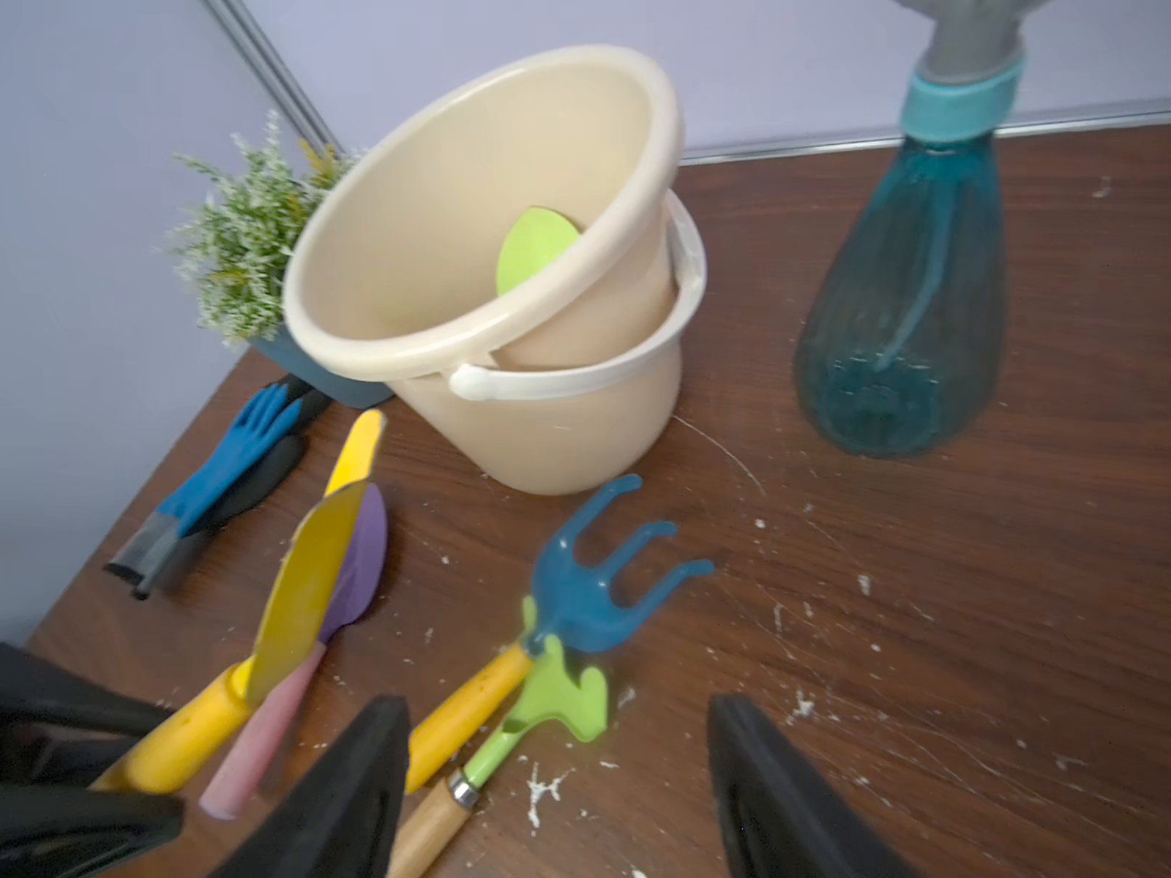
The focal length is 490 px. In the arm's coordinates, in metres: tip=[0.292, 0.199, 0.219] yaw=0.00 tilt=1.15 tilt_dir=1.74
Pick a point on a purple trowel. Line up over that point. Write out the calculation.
Purple trowel: at (364, 563)
Going straight down, the gripper lands at: (677, 799)
Gap right in the picture ≈ -0.216 m
Gap up in the picture ≈ 0.145 m
Picture right, in the arm's axes = (cos(yaw), sin(yaw)) = (cos(0.00), sin(0.00)) = (1.000, 0.000)
Picture up, in the arm's axes = (-sin(yaw), cos(yaw)) = (0.000, 1.000)
Move = gap right * picture right + gap up * picture up = -0.216 * (1.000, 0.000) + 0.145 * (0.000, 1.000) = (-0.216, 0.145) m
Goal = tip + move = (0.292, 0.199) + (-0.216, 0.145) = (0.076, 0.344) m
Distance to move = sqrt((-0.216)^2 + 0.145^2) = 0.260 m
Already lined up (within 0.02 m)? 0.260 >= 0.02, so no
